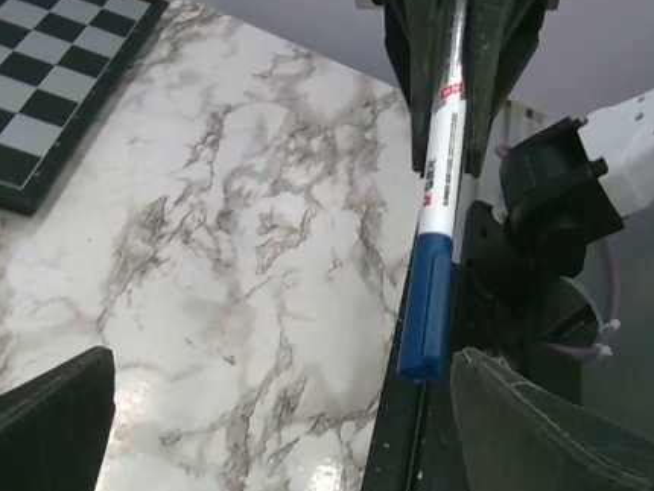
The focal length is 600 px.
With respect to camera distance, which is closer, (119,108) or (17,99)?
(17,99)

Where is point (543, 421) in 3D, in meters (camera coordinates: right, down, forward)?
(0.035, 0.029, 0.096)

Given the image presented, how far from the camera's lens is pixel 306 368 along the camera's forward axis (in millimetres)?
413

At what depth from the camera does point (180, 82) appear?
1.890ft

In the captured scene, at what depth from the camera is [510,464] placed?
0.346ft

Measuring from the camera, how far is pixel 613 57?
0.678m

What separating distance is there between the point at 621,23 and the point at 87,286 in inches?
23.50

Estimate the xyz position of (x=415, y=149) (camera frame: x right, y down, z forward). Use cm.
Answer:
(2.8, -3.0, 19.5)

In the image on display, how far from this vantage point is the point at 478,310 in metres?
0.494

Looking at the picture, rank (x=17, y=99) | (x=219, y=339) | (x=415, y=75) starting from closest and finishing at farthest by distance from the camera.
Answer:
(x=415, y=75) < (x=219, y=339) < (x=17, y=99)

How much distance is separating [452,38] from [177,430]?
0.903 ft

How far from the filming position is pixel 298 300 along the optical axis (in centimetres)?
45.1

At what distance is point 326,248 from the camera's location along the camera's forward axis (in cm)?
49.6

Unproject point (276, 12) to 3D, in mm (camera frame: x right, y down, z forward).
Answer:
(-60, -269, 709)

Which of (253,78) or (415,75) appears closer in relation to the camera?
(415,75)

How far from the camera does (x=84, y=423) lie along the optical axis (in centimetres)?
12.3

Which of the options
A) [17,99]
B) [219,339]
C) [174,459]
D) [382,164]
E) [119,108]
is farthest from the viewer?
[382,164]

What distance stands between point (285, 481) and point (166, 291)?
15.6cm

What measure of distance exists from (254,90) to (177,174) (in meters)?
0.153

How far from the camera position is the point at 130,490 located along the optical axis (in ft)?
1.062

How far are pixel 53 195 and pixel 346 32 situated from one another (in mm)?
405

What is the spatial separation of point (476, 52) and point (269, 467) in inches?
10.74

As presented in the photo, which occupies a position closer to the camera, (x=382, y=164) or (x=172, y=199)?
(x=172, y=199)
